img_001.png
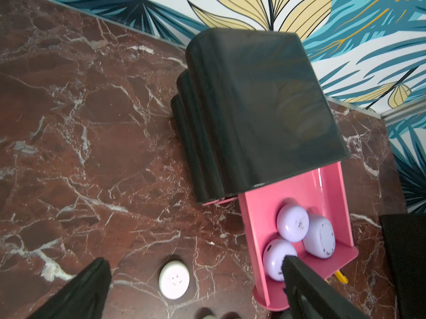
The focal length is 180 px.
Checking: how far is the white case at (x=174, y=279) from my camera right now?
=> 28.7 centimetres
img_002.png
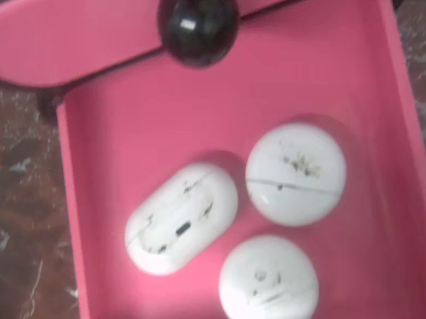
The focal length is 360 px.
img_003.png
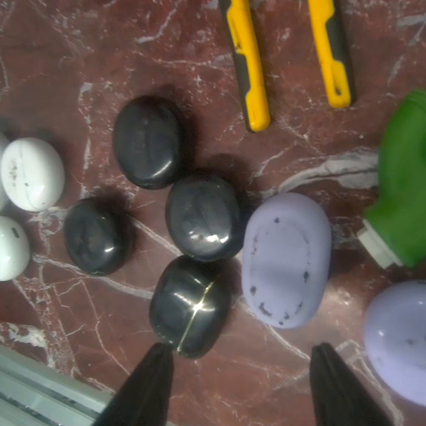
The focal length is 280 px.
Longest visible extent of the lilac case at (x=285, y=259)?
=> 5.9 centimetres
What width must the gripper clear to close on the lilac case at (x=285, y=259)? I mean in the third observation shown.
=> 4.0 centimetres
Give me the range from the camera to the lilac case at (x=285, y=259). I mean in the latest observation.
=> 12.5 centimetres
